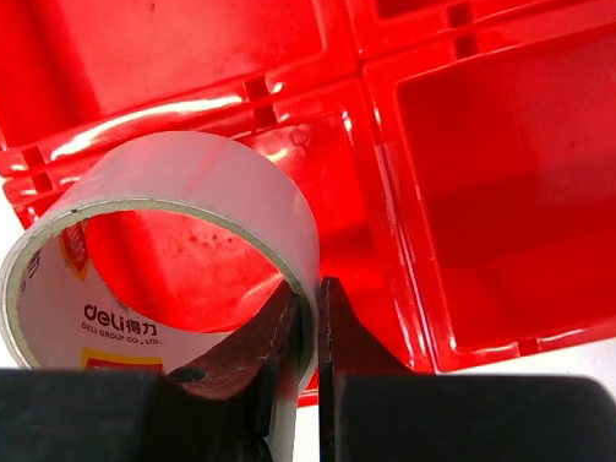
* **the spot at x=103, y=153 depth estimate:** 17.9 cm
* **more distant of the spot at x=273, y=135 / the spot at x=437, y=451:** the spot at x=273, y=135
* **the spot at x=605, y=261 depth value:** 21.1 cm
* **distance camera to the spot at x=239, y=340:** 9.4 cm
